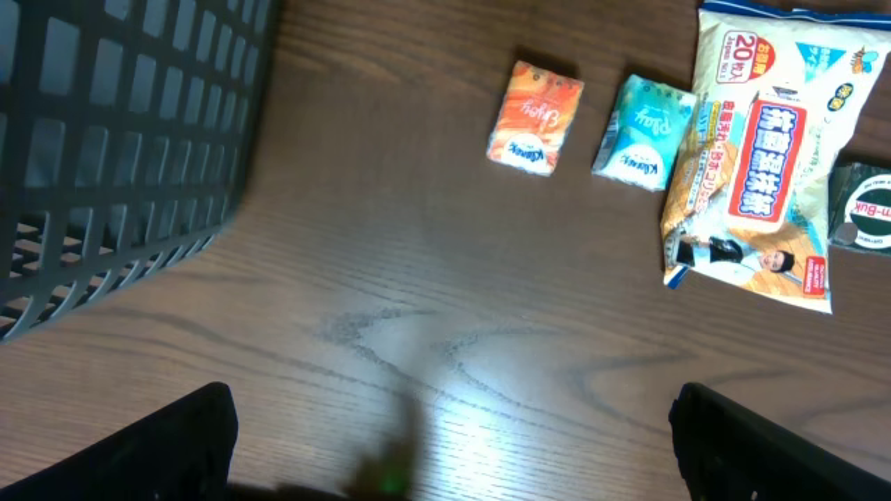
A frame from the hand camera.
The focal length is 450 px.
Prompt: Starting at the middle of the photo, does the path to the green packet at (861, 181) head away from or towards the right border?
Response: towards

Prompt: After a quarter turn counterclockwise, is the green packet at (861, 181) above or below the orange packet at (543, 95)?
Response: above

